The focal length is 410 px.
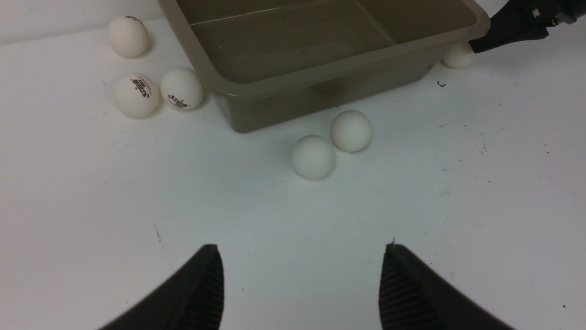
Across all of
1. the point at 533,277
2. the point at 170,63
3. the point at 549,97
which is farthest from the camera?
the point at 549,97

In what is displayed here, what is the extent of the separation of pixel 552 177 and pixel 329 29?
314 millimetres

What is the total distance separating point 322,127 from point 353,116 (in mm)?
47

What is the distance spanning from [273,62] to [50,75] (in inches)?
9.08

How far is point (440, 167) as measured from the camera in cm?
43.6

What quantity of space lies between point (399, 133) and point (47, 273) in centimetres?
35.2

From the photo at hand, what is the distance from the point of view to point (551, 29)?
65.2 cm

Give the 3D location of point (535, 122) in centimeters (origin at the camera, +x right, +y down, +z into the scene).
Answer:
(29.6, -5.9, 51.2)

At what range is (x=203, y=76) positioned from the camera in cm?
31.4

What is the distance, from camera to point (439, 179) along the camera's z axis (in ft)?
1.392

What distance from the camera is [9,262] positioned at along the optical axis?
0.984 ft

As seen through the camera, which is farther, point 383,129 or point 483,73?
point 483,73

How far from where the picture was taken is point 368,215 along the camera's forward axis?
38.1 cm

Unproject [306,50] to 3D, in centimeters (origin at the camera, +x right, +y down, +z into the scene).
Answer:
(1.3, -14.6, 50.3)

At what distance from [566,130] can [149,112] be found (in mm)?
488

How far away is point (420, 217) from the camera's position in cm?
39.1

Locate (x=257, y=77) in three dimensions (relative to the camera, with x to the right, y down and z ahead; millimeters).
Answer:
(-42, -103, 461)

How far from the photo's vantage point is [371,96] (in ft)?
1.568

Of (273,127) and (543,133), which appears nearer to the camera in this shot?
(273,127)

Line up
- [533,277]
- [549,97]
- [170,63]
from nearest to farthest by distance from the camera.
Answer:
1. [533,277]
2. [170,63]
3. [549,97]

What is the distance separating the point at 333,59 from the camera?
494mm

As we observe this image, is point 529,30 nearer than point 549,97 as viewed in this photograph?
Yes

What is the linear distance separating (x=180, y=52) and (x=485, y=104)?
1.214 ft
